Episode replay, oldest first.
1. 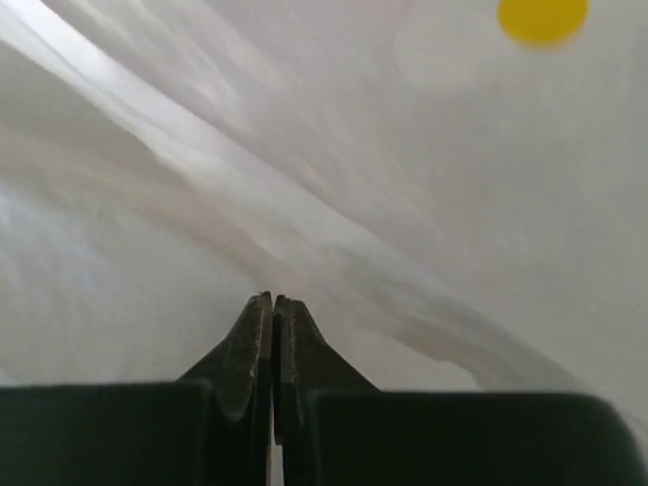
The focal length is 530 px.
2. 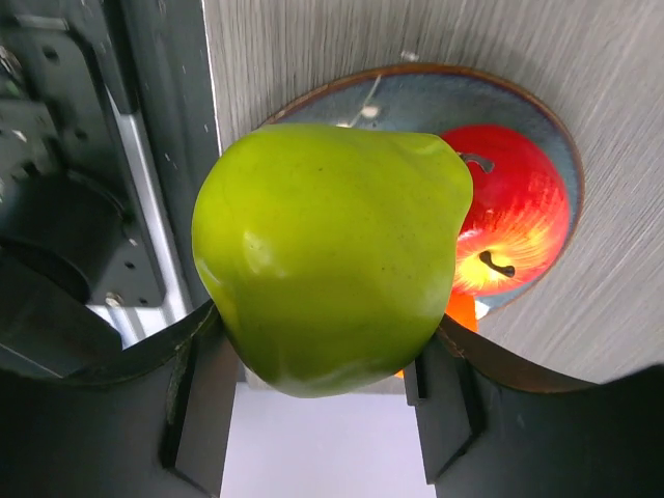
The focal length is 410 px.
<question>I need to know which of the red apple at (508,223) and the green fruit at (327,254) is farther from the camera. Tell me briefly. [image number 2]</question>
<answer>the red apple</answer>
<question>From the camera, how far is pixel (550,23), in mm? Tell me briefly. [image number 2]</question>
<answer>About 182 mm from the camera.</answer>
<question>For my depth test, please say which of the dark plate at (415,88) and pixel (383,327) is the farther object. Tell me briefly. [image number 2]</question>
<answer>I think the dark plate at (415,88).</answer>
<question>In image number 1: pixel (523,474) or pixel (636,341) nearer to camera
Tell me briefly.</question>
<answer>Pixel (523,474) is in front.</answer>
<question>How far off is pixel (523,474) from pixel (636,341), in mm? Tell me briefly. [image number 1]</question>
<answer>Around 308 mm.</answer>
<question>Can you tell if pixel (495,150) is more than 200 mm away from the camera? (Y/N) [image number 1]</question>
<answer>Y</answer>
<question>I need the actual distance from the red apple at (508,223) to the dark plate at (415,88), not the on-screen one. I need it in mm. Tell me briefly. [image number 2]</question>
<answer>My estimate is 74 mm.</answer>
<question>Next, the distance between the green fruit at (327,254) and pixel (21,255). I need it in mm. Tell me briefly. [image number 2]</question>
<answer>Straight line: 156 mm.</answer>
